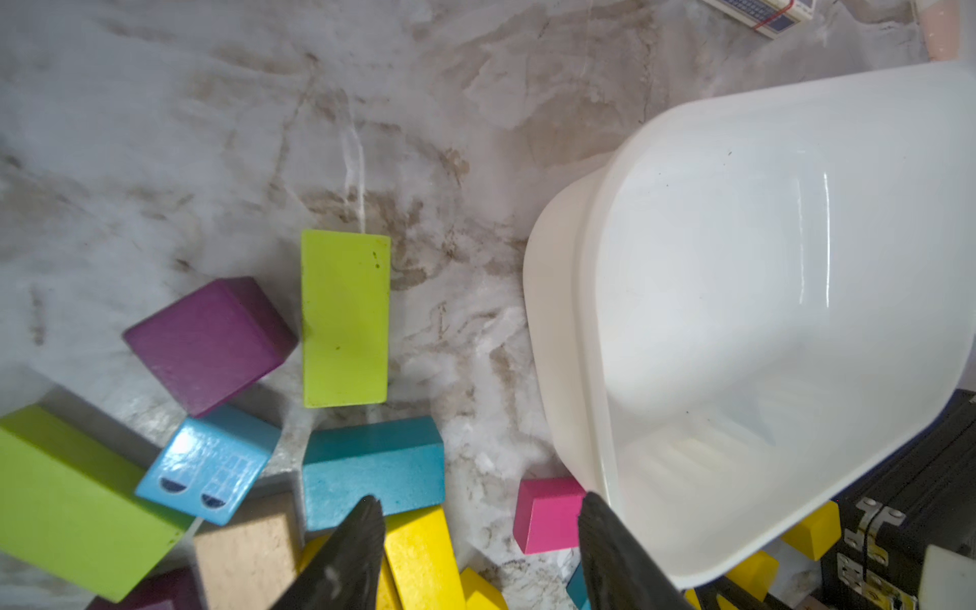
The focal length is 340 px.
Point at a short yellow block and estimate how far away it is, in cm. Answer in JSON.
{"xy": [811, 537], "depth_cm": 21.9}
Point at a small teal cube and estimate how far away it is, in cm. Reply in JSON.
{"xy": [205, 471], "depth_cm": 11.2}
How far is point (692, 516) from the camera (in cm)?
15.4
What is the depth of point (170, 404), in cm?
12.2
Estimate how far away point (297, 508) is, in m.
0.140
